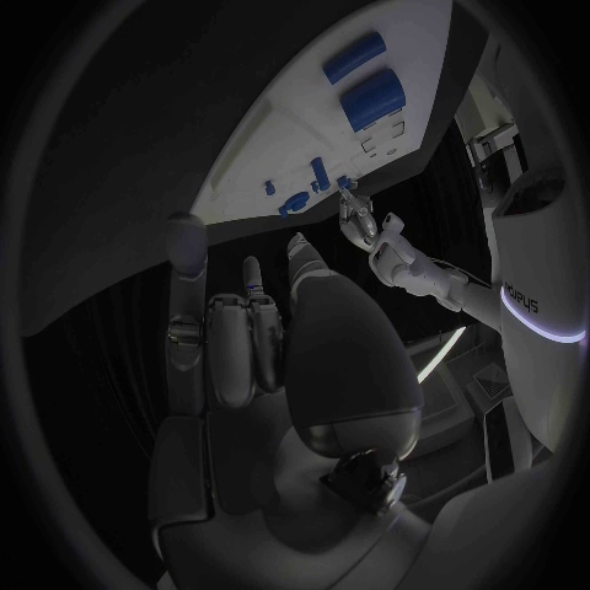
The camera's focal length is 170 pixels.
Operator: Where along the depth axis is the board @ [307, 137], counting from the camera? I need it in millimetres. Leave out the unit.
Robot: 152
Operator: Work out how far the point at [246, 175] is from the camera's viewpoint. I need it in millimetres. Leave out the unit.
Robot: 174
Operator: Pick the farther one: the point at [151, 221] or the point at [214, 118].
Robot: point at [151, 221]
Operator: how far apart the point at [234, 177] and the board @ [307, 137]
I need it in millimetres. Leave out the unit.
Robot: 91
